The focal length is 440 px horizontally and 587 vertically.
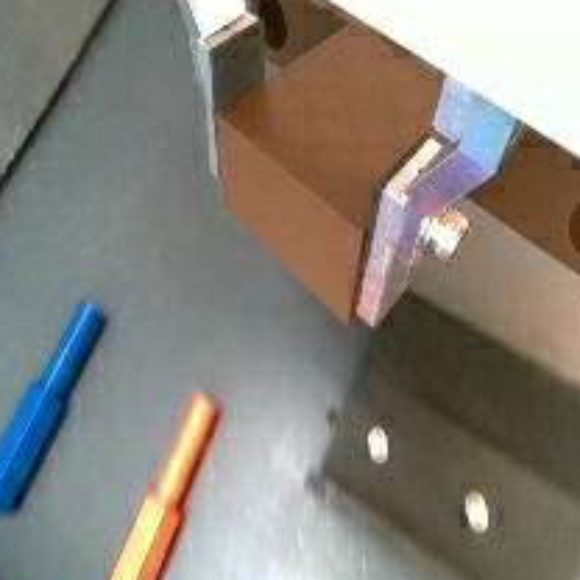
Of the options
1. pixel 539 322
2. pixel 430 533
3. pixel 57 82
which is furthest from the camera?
pixel 57 82

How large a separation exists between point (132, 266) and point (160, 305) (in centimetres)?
3.1

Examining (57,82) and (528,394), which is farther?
(57,82)

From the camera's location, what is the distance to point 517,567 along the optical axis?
0.668 ft

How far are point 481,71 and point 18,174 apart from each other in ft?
1.112

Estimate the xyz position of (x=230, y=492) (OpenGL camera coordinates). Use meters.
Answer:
(-0.033, -0.082, -0.233)

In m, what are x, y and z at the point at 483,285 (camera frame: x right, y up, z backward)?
(0.109, 0.002, -0.250)

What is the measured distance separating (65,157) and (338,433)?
9.64 inches

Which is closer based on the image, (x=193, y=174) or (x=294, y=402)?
(x=294, y=402)

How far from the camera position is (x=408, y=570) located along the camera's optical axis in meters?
0.213

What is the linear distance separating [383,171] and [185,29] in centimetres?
25.7

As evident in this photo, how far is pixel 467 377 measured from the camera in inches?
9.17

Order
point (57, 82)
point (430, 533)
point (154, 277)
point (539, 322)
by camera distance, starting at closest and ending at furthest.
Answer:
point (430, 533), point (539, 322), point (154, 277), point (57, 82)

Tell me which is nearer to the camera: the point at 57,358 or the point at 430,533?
the point at 430,533

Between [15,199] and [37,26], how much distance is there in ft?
0.319

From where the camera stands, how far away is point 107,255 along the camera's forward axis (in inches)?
11.24

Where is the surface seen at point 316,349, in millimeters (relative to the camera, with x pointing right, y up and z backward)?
(15, -26, -251)

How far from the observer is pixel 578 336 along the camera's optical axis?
236 millimetres

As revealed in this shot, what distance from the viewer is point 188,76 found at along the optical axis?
0.321 m

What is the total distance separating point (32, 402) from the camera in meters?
0.240

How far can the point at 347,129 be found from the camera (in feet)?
0.485

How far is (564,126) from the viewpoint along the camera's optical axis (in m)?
0.067

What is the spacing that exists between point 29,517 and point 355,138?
23.9 centimetres
